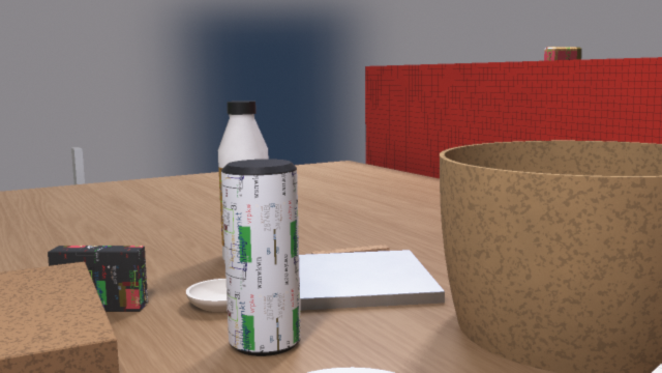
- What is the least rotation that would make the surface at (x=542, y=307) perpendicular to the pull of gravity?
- 81°
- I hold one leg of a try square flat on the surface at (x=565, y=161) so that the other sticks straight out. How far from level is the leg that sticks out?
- 1°
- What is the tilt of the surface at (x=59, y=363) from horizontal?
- 90°
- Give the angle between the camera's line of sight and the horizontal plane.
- 9°
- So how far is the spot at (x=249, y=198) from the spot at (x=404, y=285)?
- 202 millimeters
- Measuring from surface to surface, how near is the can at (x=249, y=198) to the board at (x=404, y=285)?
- 42 millimeters
